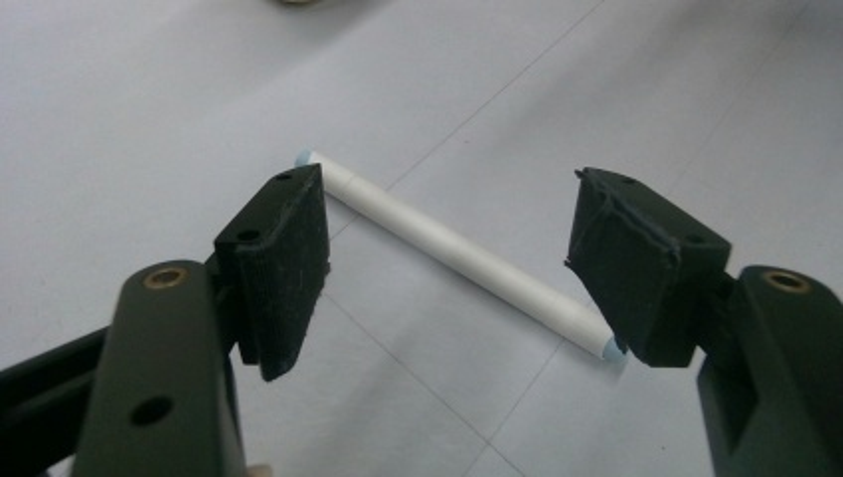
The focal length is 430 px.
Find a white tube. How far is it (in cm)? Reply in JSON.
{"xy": [565, 317], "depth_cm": 14.6}
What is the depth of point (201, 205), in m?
0.18
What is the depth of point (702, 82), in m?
0.22
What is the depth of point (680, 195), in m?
0.18
